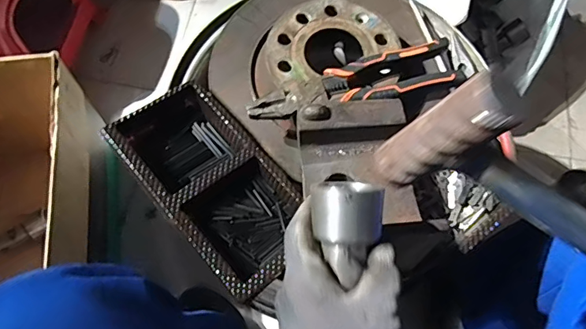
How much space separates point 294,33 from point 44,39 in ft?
2.049

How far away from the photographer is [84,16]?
2.879ft

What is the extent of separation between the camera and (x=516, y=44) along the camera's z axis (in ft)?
2.989

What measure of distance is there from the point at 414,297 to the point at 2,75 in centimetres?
66.8

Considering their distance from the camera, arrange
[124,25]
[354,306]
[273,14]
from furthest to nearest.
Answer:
[124,25], [273,14], [354,306]

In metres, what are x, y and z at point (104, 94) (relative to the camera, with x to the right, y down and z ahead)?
(-0.364, -0.136, 0.872)

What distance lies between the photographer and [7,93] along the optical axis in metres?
0.643

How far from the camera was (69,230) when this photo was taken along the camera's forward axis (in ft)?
1.825

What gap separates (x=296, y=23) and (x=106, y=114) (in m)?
0.508

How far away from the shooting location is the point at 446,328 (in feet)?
2.197

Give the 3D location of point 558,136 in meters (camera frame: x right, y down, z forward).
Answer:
(0.510, -0.054, 0.893)

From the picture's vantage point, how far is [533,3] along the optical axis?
87.6cm

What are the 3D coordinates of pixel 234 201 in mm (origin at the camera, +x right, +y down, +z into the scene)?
(-60, 38, 463)

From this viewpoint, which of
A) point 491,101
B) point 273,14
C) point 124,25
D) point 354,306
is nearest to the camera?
point 491,101

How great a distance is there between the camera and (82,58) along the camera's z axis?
0.880 m

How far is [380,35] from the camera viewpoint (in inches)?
19.86

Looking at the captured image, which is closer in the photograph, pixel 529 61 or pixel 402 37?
pixel 402 37

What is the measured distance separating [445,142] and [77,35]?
869 millimetres

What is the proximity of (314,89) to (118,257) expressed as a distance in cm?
46.6

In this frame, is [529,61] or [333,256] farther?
[529,61]

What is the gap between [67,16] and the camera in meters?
0.905

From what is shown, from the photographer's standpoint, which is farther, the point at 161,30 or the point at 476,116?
the point at 161,30

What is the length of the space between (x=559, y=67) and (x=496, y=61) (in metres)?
0.145
